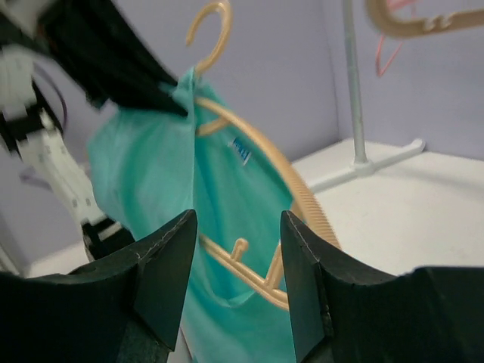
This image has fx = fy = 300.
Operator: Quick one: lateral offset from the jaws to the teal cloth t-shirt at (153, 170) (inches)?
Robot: left by 3.3 inches
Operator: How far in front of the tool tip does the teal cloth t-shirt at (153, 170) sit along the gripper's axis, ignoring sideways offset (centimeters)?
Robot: 10.5 centimeters
